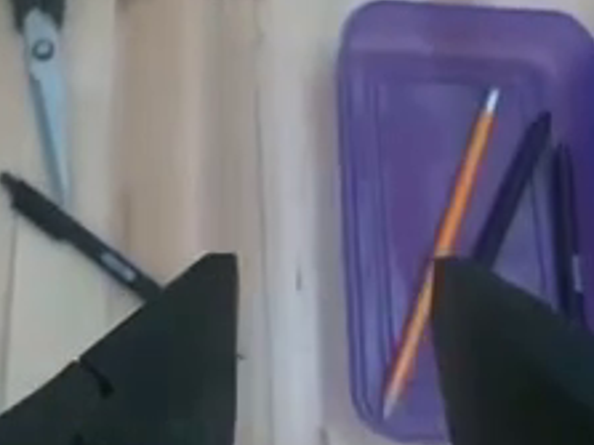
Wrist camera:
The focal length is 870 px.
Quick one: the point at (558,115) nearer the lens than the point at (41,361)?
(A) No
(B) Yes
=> A
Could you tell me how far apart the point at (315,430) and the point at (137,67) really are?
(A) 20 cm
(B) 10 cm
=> A
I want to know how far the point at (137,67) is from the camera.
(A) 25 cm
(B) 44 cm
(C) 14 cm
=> B
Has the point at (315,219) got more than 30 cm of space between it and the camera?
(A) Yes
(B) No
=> A
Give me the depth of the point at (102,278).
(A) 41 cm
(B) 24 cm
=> A
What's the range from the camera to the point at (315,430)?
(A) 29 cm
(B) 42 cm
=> B
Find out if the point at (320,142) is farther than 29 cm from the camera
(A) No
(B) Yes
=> B
